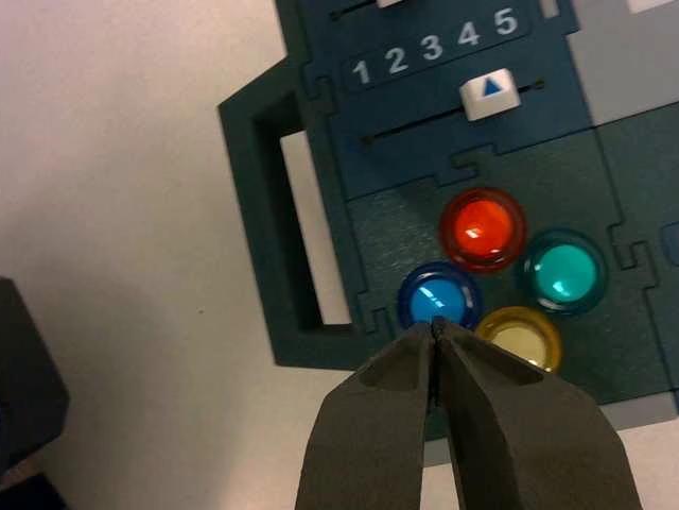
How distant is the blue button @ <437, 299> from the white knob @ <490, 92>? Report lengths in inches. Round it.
3 inches.
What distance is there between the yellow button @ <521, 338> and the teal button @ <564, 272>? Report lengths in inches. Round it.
1 inch.
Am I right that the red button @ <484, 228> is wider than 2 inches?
No.
